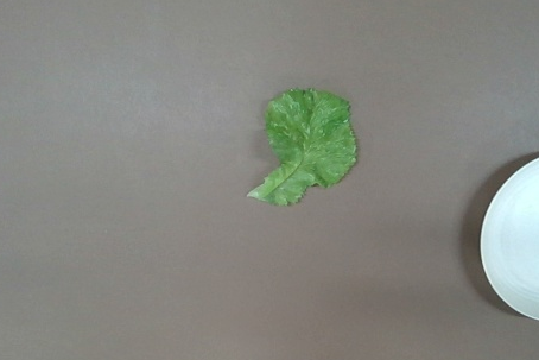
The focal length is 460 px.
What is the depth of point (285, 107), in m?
0.579
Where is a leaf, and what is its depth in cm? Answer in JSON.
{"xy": [312, 139], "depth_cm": 58.7}
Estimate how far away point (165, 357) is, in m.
0.657
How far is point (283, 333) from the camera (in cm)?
64.6
